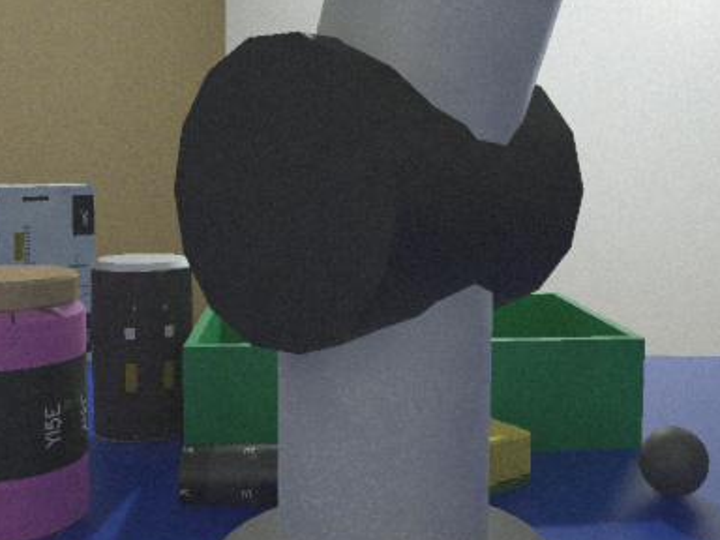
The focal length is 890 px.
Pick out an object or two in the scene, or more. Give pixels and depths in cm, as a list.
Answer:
- ball (674,462): 49.0 cm
- can (139,345): 59.9 cm
- battery (227,475): 49.3 cm

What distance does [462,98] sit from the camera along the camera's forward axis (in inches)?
11.58

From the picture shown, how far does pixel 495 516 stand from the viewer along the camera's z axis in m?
0.40

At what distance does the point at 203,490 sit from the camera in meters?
0.49

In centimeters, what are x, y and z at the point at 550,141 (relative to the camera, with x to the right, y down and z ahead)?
(7.4, -5.0, 33.9)

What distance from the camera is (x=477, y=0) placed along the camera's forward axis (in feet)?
0.92

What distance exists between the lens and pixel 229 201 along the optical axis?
1.047ft

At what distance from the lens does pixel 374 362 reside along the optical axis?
1.029 ft

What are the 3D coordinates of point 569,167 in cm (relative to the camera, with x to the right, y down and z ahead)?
(8.4, -4.1, 34.7)

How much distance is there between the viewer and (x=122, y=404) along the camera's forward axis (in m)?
0.60

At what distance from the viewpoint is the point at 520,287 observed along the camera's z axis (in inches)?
14.02
